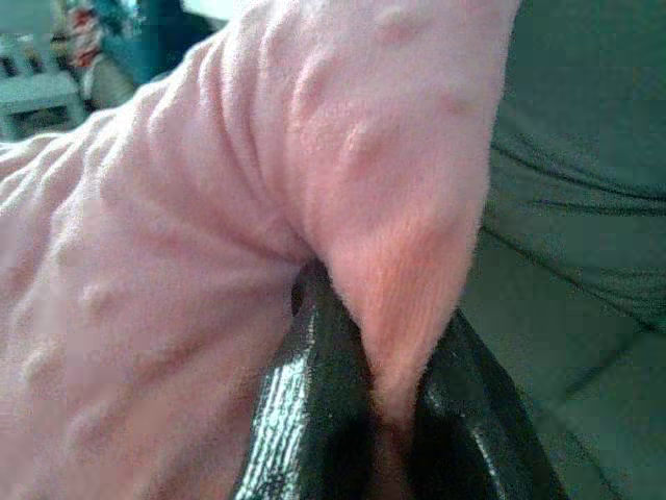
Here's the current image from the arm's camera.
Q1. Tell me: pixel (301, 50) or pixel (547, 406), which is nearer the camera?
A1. Pixel (301, 50)

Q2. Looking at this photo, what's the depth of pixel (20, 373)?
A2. 96 millimeters

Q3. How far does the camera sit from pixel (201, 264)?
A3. 100 millimeters

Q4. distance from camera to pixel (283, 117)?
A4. 85 millimeters

